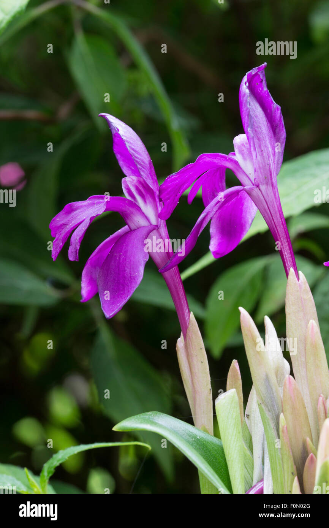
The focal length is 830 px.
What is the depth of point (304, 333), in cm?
26.0
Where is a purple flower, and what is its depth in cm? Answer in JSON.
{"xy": [128, 240], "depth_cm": 26.3}
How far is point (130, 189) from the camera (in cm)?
26.4
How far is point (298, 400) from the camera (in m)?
0.251
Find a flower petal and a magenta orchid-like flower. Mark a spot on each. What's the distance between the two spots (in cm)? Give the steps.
Flower petal: at (262, 124), depth ≈ 26.6 cm
Magenta orchid-like flower: at (249, 174), depth ≈ 27.0 cm
Gap across the image ≈ 1.6 cm
Depth gap = 27.0 − 26.6 = 0.4 cm
Distance = √(gap across the image² + depth gap²) = √(1.6² + 0.4²) = 1.6 cm
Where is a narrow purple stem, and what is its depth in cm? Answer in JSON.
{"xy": [173, 282], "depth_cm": 27.3}
